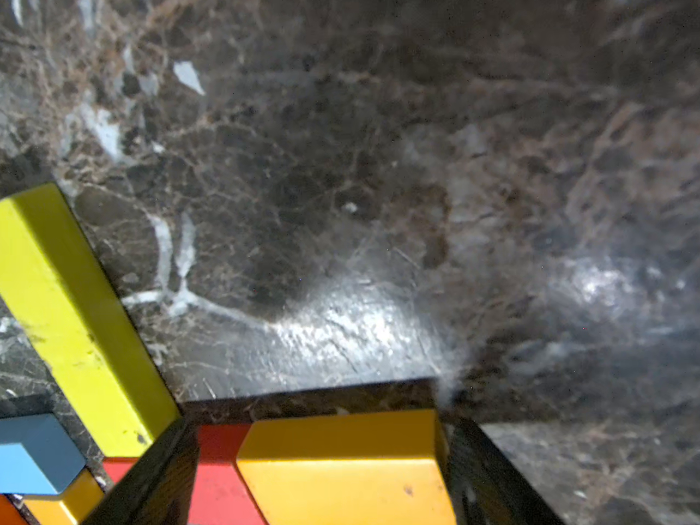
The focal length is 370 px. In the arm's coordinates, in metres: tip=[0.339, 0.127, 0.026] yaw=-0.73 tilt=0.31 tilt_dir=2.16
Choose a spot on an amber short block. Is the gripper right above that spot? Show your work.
Amber short block: at (337, 473)
Spot straight below the gripper: (335, 391)
Offset right in the picture ≈ 0.005 m
Offset up in the picture ≈ -0.013 m
Picture right, in the arm's axes = (cos(yaw), sin(yaw)) = (cos(-0.73), sin(-0.73)) = (0.745, -0.667)
Picture up, in the arm's axes = (-sin(yaw), cos(yaw)) = (0.667, 0.745)
Move = offset right × picture right + offset up × picture up = 0.005 × (0.745, -0.667) + (-0.013) × (0.667, 0.745) = (-0.005, -0.013) m
Goal = tip + move = (0.339, 0.127) + (-0.005, -0.013) = (0.334, 0.114) m
Distance to move = √((-0.005)² + (-0.013)²) = 0.014 m
Lined up (within 0.02 m)? 0.014 < 0.02, so yes
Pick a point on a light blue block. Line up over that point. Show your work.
Light blue block: at (17, 455)
Spot straight below the gripper: (335, 391)
Offset right in the picture ≈ -0.132 m
Offset up in the picture ≈ -0.060 m
Picture right, in the arm's axes = (cos(yaw), sin(yaw)) = (cos(-0.73), sin(-0.73)) = (0.745, -0.667)
Picture up, in the arm's axes = (-sin(yaw), cos(yaw)) = (0.667, 0.745)
Move = offset right × picture right + offset up × picture up = -0.132 × (0.745, -0.667) + (-0.060) × (0.667, 0.745) = (-0.138, 0.043) m
Goal = tip + move = (0.339, 0.127) + (-0.138, 0.043) = (0.201, 0.170) m
Distance to move = √((-0.138)² + 0.043²) = 0.145 m
Already lined up (within 0.02 m)? 0.145 ≥ 0.02, so no
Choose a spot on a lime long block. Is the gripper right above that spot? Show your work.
Lime long block: at (24, 237)
Spot straight below the gripper: (335, 391)
Offset right in the picture ≈ -0.083 m
Offset up in the picture ≈ 0.041 m
Picture right, in the arm's axes = (cos(yaw), sin(yaw)) = (cos(-0.73), sin(-0.73)) = (0.745, -0.667)
Picture up, in the arm's axes = (-sin(yaw), cos(yaw)) = (0.667, 0.745)
Move = offset right × picture right + offset up × picture up = -0.083 × (0.745, -0.667) + 0.041 × (0.667, 0.745) = (-0.034, 0.086) m
Goal = tip + move = (0.339, 0.127) + (-0.034, 0.086) = (0.305, 0.213) m
Distance to move = √((-0.034)² + 0.086²) = 0.092 m
Lined up (within 0.02 m)? 0.092 ≥ 0.02, so no
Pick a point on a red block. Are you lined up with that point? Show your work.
Red block: at (221, 505)
Spot straight below the gripper: (335, 391)
Offset right in the picture ≈ -0.034 m
Offset up in the picture ≈ -0.043 m
Picture right, in the arm's axes = (cos(yaw), sin(yaw)) = (cos(-0.73), sin(-0.73)) = (0.745, -0.667)
Picture up, in the arm's axes = (-sin(yaw), cos(yaw)) = (0.667, 0.745)
Move = offset right × picture right + offset up × picture up = -0.034 × (0.745, -0.667) + (-0.043) × (0.667, 0.745) = (-0.054, -0.009) m
Goal = tip + move = (0.339, 0.127) + (-0.054, -0.009) = (0.285, 0.118) m
Distance to move = √((-0.054)² + (-0.009)²) = 0.055 m
Lined up (within 0.02 m)? 0.055 ≥ 0.02, so no
